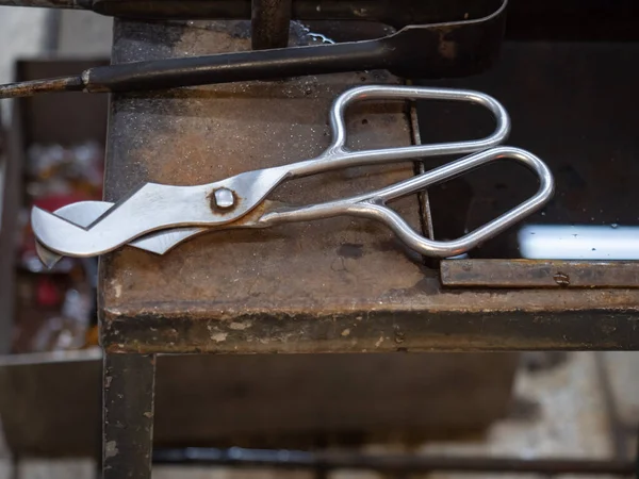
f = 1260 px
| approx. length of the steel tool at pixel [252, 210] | 27 cm |
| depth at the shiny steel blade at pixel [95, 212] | 67 cm |
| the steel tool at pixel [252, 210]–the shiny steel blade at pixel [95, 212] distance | 8 cm |
